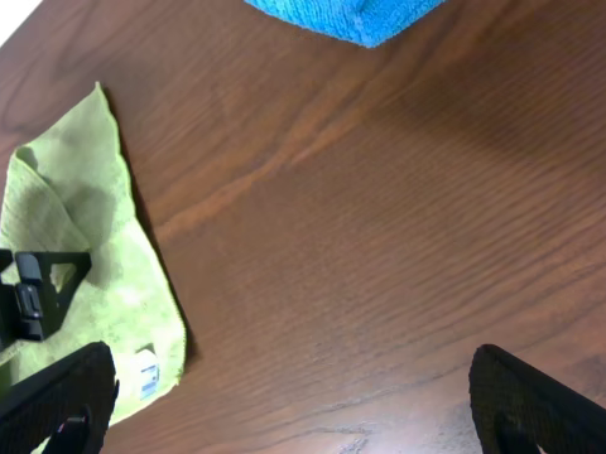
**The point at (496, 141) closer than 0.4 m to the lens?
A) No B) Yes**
B

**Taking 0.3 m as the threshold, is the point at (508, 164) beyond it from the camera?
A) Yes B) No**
B

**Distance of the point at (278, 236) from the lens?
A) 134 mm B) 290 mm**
B

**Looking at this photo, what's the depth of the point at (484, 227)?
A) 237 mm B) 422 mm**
A

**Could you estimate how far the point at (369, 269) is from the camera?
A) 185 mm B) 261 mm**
B

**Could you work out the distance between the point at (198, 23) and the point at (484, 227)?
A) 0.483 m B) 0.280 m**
B

